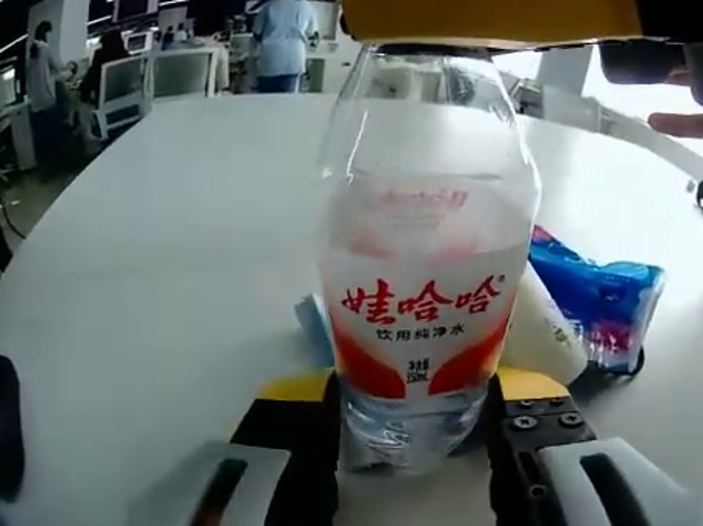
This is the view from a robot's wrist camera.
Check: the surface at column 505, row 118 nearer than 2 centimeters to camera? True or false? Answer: false
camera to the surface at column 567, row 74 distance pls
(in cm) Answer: 205.8 centimeters
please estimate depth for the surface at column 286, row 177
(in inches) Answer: 14.8 inches
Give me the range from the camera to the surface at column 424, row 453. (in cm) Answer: 10.9 centimeters
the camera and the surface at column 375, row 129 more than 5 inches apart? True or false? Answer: false
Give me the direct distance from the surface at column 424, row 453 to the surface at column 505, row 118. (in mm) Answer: 117 millimeters
